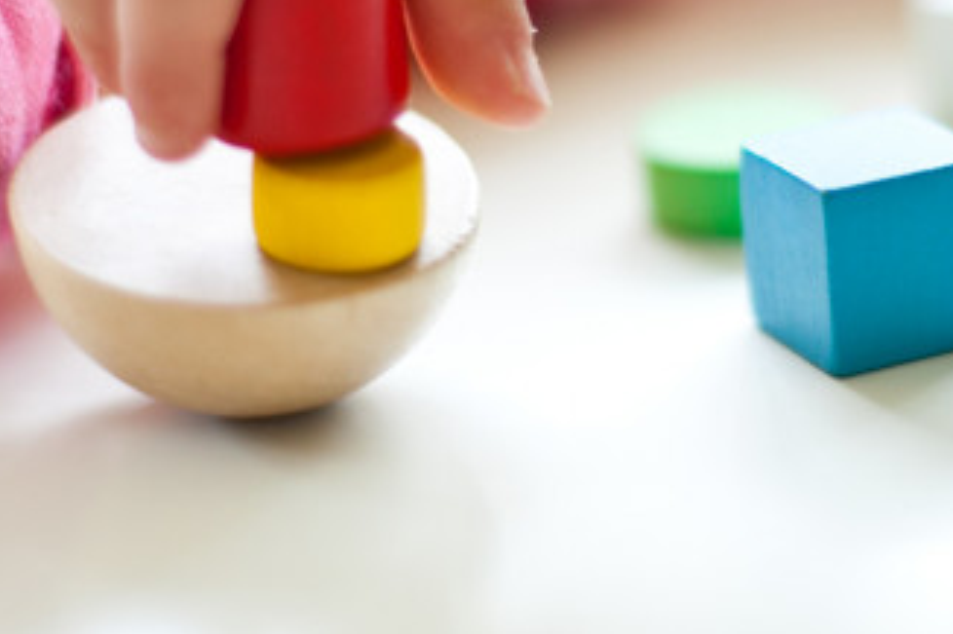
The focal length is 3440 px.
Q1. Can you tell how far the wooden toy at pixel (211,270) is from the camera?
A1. 13.1 inches.

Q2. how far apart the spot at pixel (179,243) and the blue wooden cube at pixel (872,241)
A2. 2.7 inches.

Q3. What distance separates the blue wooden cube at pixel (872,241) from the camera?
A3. 13.5 inches.

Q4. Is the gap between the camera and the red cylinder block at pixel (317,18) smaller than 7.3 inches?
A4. No.

